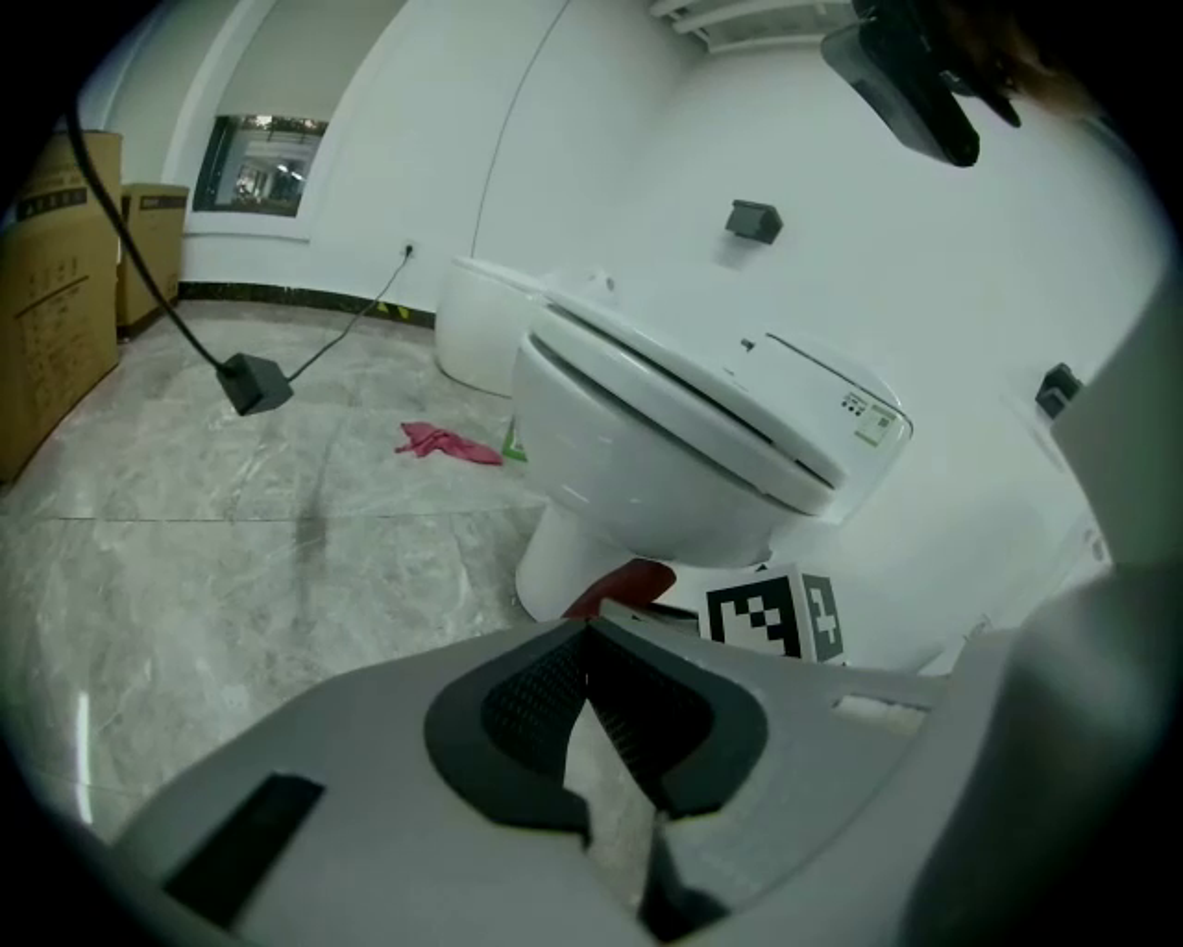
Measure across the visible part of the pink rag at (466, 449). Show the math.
True span ~ 25.3 cm
Edges: (408, 437), (502, 457)
Span in the image = sqrt((502 - 408)**2 + (457 - 437)**2) = 96 px
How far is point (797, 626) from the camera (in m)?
0.12
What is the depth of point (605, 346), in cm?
15.5
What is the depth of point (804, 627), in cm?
11.7
